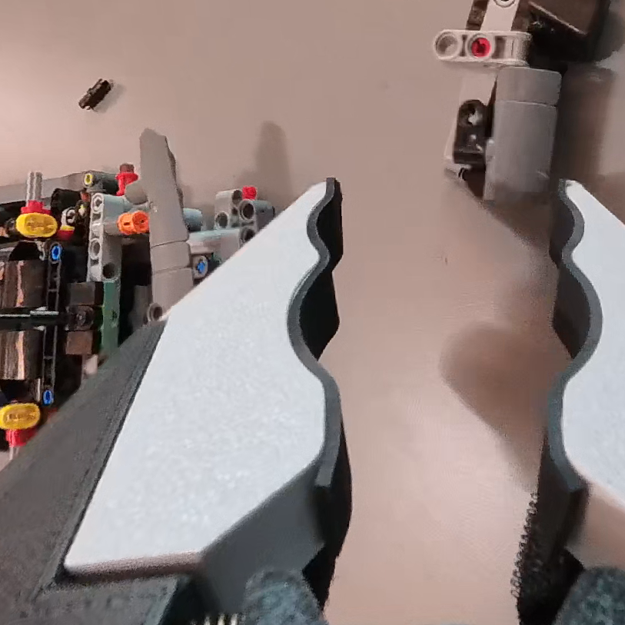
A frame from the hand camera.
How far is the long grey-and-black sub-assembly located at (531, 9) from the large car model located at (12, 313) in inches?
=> 7.2 inches
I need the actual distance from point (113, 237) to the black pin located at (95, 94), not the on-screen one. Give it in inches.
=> 3.4 inches
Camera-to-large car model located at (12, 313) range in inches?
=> 8.8 inches
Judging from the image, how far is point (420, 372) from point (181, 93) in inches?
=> 6.0 inches
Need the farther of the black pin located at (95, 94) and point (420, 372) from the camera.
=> The black pin located at (95, 94)
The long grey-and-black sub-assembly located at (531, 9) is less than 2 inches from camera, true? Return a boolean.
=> False
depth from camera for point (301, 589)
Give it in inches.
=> 2.5 inches
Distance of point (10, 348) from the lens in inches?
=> 9.5 inches
